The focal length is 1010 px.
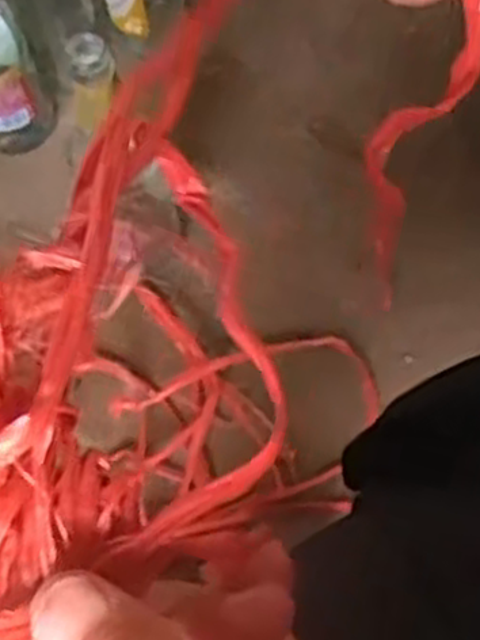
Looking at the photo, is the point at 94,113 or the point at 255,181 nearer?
the point at 94,113

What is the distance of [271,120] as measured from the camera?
896 mm

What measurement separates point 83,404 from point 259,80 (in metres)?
0.324

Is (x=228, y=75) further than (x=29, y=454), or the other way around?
(x=228, y=75)

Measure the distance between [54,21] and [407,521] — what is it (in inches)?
26.09

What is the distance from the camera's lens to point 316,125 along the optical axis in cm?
89.9

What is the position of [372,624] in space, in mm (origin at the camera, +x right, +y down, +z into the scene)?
(38, 88, 283)

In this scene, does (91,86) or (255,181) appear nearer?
(91,86)

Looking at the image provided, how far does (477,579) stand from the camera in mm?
287

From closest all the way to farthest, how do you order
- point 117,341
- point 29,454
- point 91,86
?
point 29,454, point 91,86, point 117,341

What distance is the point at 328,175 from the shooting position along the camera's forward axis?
0.889m

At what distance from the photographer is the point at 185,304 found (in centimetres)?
83.5

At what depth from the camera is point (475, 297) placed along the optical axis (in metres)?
0.837

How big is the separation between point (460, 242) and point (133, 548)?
0.673 meters

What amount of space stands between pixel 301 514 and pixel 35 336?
1.840 feet

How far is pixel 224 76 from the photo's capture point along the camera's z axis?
898 mm

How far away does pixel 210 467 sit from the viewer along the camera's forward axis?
31.37 inches

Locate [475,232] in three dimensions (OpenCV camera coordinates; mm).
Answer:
(200, -74, 853)

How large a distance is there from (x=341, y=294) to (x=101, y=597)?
0.642 metres

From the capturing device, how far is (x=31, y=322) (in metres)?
0.234

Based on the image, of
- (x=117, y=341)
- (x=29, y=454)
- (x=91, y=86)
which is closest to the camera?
(x=29, y=454)

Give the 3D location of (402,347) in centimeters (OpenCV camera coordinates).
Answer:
(13.3, 2.3, 82.1)

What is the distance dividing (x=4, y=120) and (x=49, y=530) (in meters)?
0.672
